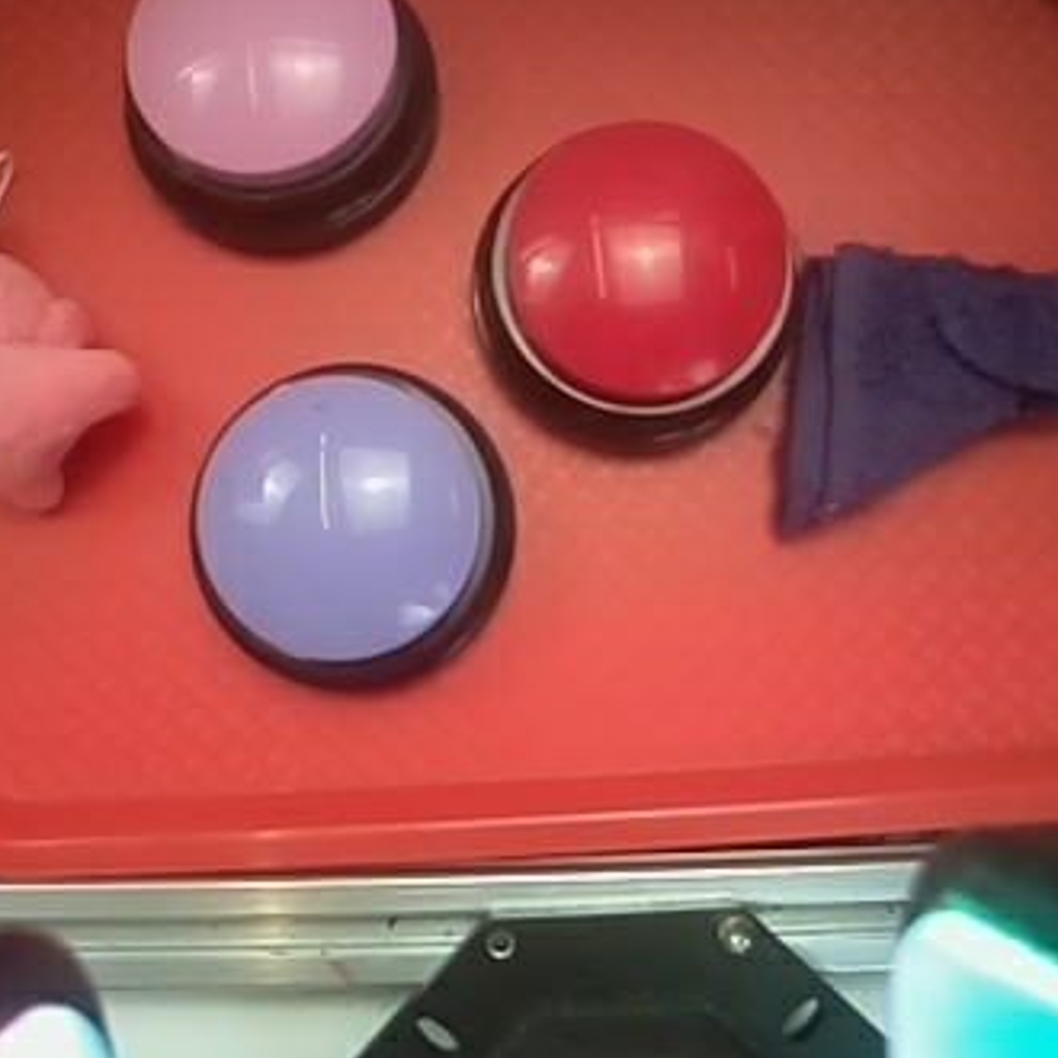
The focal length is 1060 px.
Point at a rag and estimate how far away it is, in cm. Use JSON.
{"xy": [947, 370], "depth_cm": 27.0}
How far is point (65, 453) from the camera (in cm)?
26.7
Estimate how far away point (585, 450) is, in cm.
28.5
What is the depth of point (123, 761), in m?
0.279
